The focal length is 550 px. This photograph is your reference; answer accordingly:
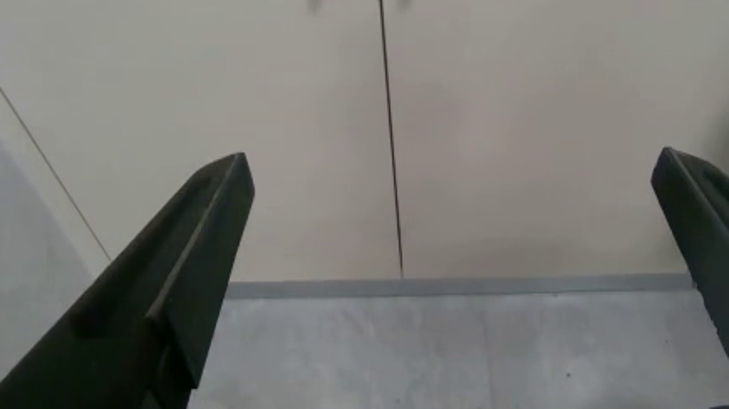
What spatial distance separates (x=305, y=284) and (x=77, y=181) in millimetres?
352

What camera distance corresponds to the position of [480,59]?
0.51 m

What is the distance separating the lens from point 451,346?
797 millimetres

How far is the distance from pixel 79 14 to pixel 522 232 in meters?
0.53

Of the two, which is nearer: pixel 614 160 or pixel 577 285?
pixel 614 160

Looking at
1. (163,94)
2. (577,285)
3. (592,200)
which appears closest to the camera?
(163,94)

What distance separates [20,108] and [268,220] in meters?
0.28

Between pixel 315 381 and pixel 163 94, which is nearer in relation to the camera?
pixel 163 94

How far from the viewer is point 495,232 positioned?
68.2cm

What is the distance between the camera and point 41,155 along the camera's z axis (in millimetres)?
630

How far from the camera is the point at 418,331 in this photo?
32.31 inches

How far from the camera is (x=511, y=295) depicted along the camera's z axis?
850 millimetres

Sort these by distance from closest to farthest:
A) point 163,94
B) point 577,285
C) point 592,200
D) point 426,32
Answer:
point 426,32
point 163,94
point 592,200
point 577,285

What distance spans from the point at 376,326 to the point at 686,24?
0.57m

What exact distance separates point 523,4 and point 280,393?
1.934 feet

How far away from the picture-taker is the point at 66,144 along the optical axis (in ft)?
2.03

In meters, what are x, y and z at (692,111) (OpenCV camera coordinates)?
(0.344, -0.098, 0.537)

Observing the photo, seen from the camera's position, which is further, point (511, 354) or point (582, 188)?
point (511, 354)

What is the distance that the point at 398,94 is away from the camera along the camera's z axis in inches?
21.41

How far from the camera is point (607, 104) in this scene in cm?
53.8

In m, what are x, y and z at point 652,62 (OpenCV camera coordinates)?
(0.280, -0.138, 0.501)

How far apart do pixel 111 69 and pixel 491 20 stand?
0.36 metres

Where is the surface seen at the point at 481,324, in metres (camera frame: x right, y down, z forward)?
(0.179, 0.181, 0.817)
